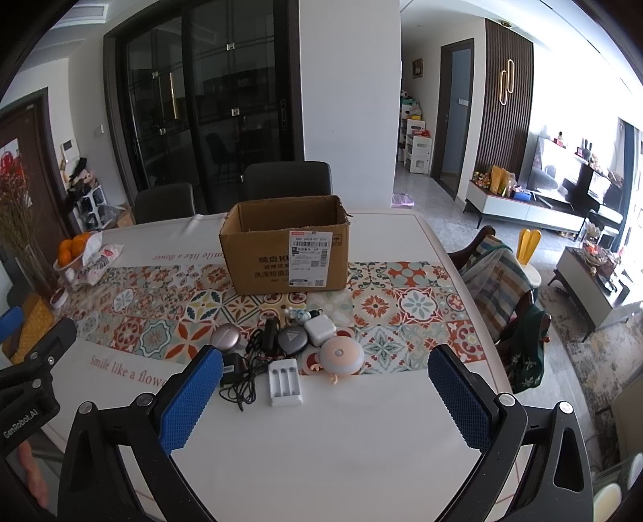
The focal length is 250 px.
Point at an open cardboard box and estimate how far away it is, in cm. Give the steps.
Position in the image: (285, 249)
Opposite edges: (221, 249), (348, 242)
Size in pixels = sqrt((348 - 221)^2 + (249 - 242)^2) = 127 px
Actual size ≈ 23.4 cm
Depth = focal length * actual size / size in pixels = 250 * 23.4 / 127 = 46.1 cm
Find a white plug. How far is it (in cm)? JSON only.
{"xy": [320, 331], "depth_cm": 40.7}
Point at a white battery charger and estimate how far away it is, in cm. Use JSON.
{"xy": [284, 382], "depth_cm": 36.1}
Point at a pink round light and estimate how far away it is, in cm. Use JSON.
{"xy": [342, 355], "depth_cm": 36.7}
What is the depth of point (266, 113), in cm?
134.7
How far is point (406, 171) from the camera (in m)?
3.484
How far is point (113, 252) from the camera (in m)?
0.627
